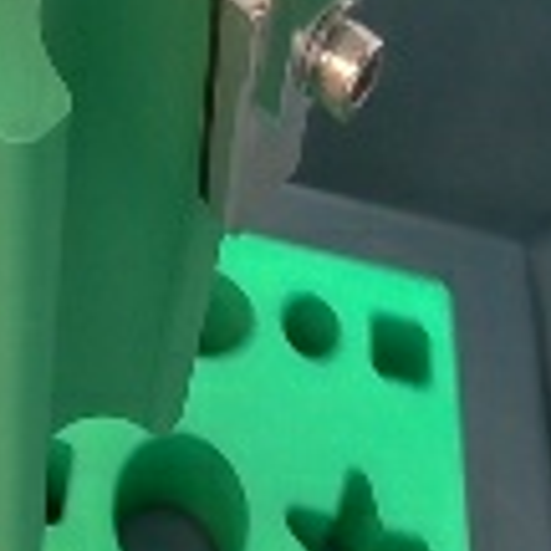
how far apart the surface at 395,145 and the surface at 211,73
33.8 cm
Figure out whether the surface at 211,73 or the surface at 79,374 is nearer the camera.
the surface at 211,73
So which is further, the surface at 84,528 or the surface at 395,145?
the surface at 395,145
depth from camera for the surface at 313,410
33.9 cm
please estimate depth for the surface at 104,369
18.2 cm
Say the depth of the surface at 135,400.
19.1 cm
